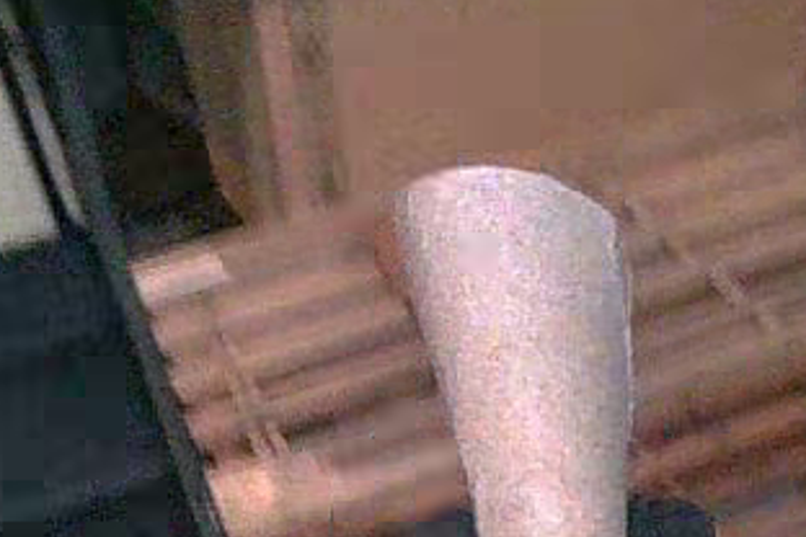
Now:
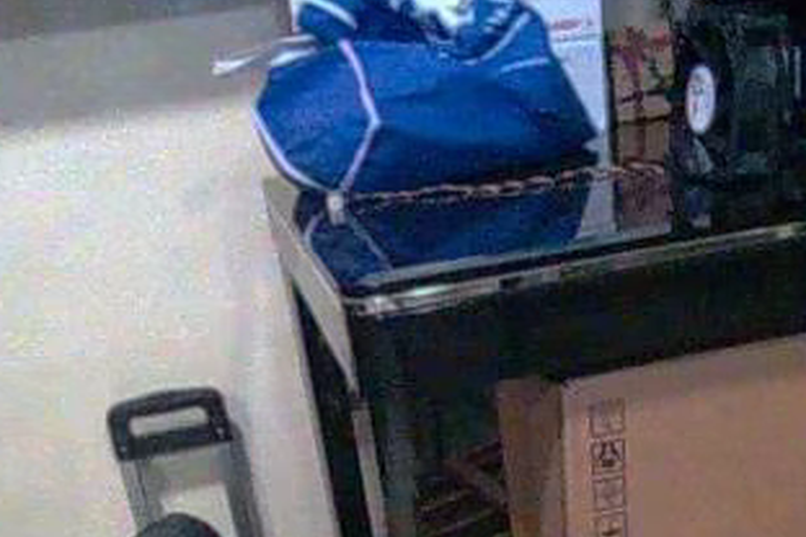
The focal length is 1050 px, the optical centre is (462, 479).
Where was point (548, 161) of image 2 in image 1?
out of view
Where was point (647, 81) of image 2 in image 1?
out of view
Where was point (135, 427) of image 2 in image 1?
out of view
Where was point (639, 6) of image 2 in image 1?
out of view
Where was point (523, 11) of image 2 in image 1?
out of view
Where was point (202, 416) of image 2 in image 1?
out of view
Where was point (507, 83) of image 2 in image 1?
out of view
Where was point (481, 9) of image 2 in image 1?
out of view
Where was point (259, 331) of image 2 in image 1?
out of view
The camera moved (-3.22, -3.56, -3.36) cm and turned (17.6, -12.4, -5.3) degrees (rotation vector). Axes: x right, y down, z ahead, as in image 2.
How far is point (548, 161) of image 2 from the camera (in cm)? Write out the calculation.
Match in image 1: out of view, so can't triangulate
Depth ~ 92.9 cm
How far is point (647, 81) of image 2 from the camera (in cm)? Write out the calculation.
Match in image 1: out of view, so can't triangulate
Depth ~ 117.6 cm
